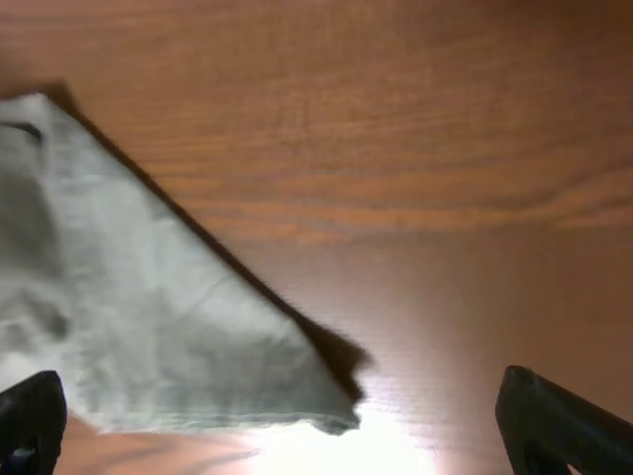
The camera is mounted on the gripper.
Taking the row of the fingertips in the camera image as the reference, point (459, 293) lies above it.
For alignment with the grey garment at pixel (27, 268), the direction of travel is left.
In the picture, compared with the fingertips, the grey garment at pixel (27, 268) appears higher.
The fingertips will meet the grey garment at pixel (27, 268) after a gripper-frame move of 23.2 cm to the left, 11.8 cm down and 28.6 cm forward.
